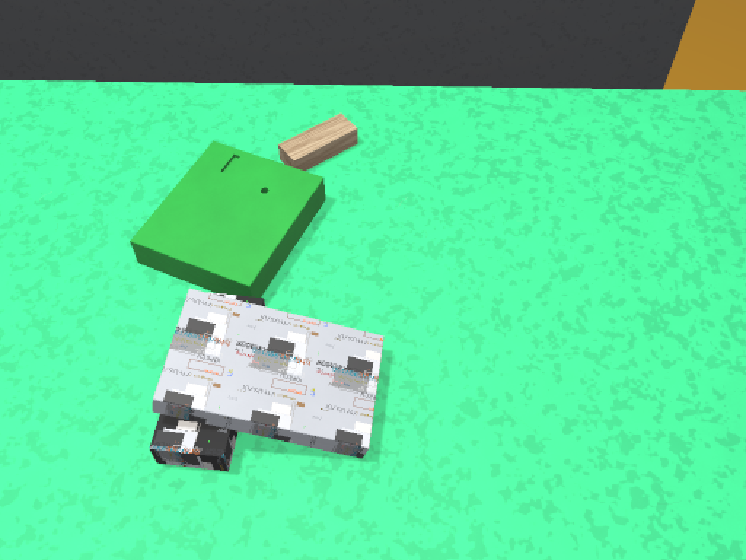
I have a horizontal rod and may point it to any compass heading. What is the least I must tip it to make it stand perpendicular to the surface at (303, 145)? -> About 89°
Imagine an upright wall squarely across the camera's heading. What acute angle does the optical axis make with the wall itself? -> About 37°
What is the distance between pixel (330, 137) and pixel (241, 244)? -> About 0.15 m
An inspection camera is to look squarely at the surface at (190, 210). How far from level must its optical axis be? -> About 90°
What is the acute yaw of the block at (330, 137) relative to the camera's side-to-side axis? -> About 37°
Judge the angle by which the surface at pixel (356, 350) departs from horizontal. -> About 14°
